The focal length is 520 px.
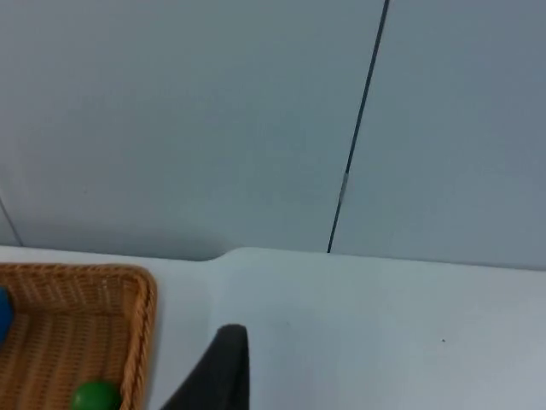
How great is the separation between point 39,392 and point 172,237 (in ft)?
0.762

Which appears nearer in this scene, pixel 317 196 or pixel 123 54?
pixel 123 54

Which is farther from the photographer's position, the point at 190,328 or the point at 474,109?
the point at 190,328

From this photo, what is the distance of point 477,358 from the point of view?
582 millimetres

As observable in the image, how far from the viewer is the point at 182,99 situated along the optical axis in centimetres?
49.2

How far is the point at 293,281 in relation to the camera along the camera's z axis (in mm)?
638

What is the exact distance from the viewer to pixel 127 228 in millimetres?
655

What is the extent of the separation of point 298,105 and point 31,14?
0.780ft

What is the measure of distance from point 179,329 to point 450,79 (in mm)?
380

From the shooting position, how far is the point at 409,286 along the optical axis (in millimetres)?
641

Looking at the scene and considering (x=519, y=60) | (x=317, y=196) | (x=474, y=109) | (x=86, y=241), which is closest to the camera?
(x=519, y=60)

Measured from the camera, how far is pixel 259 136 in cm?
52.1

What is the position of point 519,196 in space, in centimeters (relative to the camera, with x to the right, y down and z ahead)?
(26.6, -2.5, 56.3)

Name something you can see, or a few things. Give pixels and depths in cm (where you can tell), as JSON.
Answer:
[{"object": "green ball", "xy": [95, 397], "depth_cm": 47.9}, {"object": "blue cube", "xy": [4, 312]}]

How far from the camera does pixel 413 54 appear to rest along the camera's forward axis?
0.434 m

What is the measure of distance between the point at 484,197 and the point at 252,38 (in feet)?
1.006

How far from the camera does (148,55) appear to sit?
17.96 inches

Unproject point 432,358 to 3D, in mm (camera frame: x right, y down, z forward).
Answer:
(178, 153, 578)
